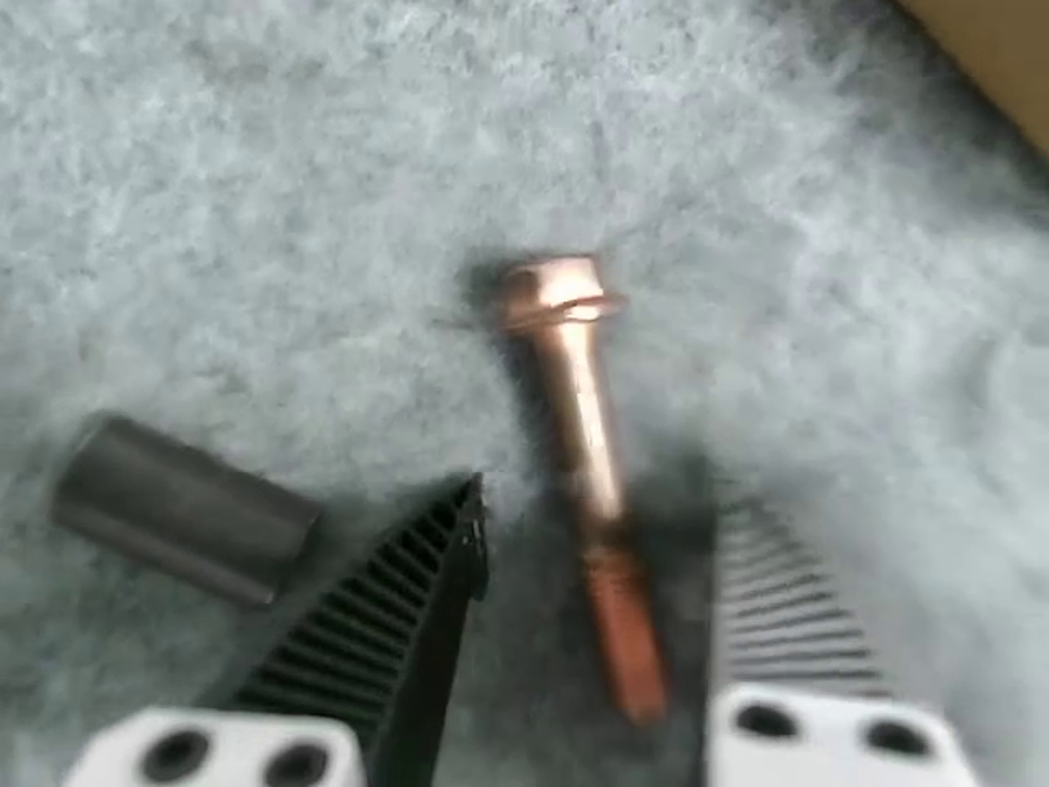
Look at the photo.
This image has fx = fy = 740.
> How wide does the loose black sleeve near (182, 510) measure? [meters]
~0.018 meters
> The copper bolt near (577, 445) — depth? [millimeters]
~113 millimeters
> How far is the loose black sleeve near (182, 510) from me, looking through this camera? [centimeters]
~10.6 centimeters
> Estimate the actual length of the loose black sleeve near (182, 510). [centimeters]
~3.5 centimeters
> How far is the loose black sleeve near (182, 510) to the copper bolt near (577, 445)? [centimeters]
~5.8 centimeters
